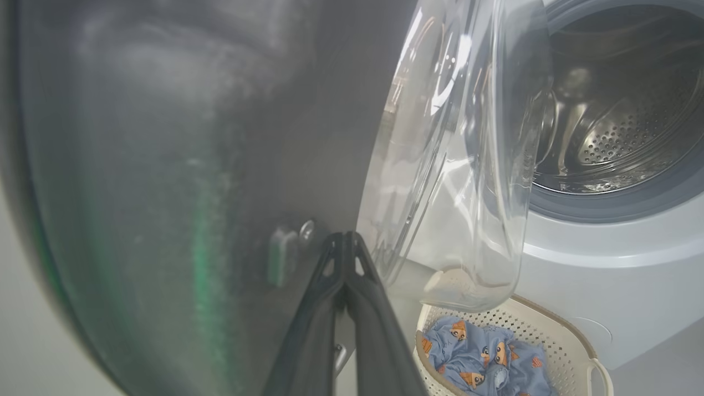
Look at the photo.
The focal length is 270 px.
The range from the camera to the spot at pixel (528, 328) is 52 cm.
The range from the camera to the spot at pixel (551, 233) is 47 cm.
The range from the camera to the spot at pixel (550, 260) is 48 cm.
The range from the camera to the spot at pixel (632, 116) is 54 cm.
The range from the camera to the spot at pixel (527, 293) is 53 cm.
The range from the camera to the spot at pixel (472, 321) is 57 cm.
